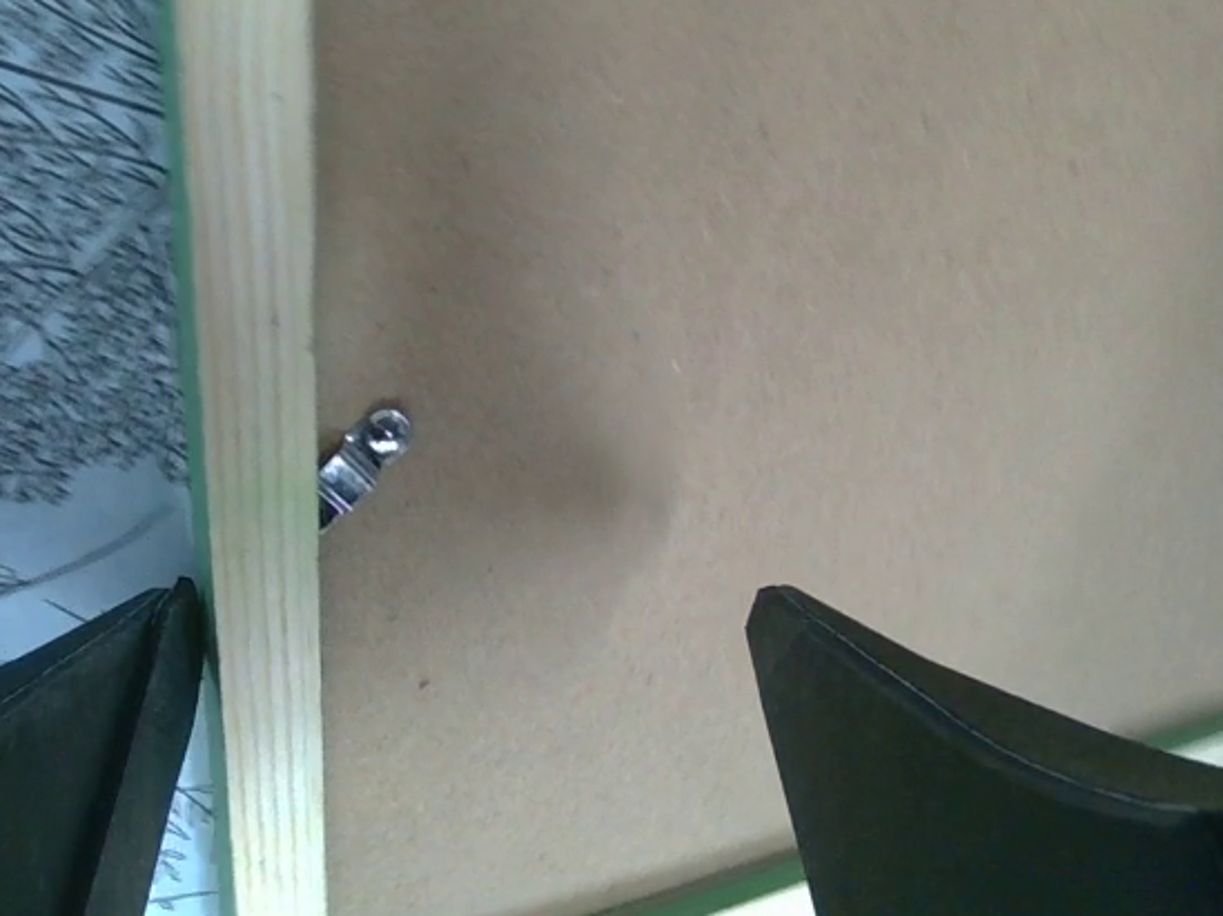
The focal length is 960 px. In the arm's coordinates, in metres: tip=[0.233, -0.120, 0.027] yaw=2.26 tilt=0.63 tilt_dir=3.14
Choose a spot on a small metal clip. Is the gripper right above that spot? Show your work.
Small metal clip: pixel (377, 442)
Where the gripper would land: (435, 551)
Offset right in the picture ≈ -0.009 m
Offset up in the picture ≈ 0.022 m
Picture right, in the arm's axes = (cos(yaw), sin(yaw)) = (cos(2.26), sin(2.26)) = (-0.636, 0.772)
Picture up, in the arm's axes = (-sin(yaw), cos(yaw)) = (-0.772, -0.636)
Move = offset right · picture right + offset up · picture up = -0.009 · (-0.636, 0.772) + 0.022 · (-0.772, -0.636) = (-0.011, -0.021) m
New position = tip + move = (0.233, -0.120) + (-0.011, -0.021) = (0.222, -0.141) m
Length of the move = √((-0.011)² + (-0.021)²) = 0.024 m
Lined up (within 0.02 m)? 0.024 ≥ 0.02, so no
